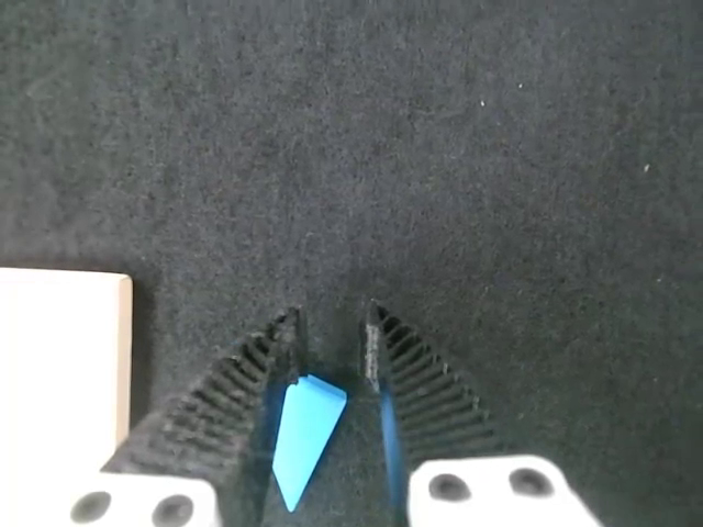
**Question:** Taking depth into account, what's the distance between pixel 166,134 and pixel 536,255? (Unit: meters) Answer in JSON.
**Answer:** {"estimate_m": 0.107}

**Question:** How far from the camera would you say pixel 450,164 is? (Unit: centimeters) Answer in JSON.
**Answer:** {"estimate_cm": 13.6}

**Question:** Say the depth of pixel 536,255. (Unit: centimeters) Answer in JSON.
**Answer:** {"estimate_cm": 13.7}

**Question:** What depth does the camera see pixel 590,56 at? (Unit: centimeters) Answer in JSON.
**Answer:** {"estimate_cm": 13.4}

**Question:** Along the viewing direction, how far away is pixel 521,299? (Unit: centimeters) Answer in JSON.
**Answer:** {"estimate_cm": 13.8}

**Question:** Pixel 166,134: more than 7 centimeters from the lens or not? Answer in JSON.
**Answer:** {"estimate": true}

